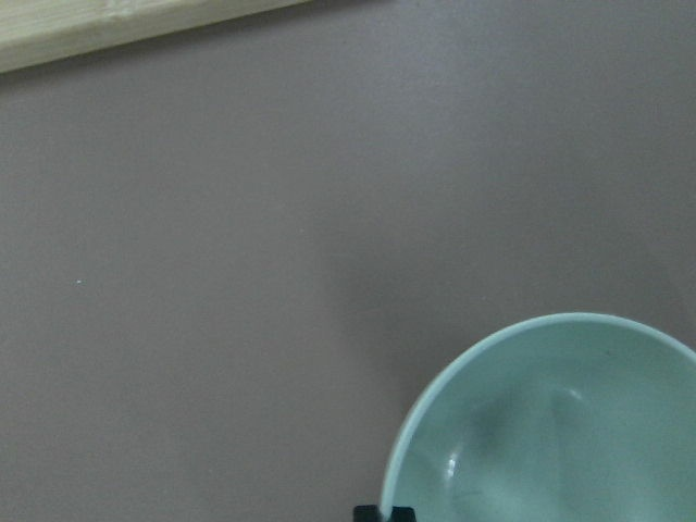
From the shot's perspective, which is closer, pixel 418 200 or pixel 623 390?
pixel 623 390

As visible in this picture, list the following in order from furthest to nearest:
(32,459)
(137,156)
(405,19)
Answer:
(405,19) → (137,156) → (32,459)

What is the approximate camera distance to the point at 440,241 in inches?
9.37

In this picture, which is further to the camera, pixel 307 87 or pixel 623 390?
pixel 307 87

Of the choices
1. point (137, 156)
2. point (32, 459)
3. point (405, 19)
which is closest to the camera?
point (32, 459)

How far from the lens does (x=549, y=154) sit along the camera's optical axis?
0.256 metres

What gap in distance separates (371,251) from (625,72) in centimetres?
17.6

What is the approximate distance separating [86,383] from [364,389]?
0.374 feet

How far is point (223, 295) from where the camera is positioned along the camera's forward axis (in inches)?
8.62

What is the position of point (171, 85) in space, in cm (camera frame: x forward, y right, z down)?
(23.5, -8.2, -8.3)

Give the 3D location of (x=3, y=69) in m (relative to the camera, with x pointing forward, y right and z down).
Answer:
(0.221, -0.152, -0.086)

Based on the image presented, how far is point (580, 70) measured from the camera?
269 mm

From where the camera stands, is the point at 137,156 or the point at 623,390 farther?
the point at 137,156

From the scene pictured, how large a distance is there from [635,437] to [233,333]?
167 mm

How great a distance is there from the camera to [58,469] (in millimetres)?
196

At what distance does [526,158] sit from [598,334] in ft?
0.330

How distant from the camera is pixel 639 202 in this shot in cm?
25.8

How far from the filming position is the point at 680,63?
280 mm

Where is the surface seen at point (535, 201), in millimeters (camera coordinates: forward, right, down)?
(249, 92, -31)

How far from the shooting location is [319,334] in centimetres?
22.1

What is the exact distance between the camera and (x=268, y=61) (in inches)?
9.64

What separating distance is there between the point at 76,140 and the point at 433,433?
7.80 inches

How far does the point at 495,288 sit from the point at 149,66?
7.56 inches
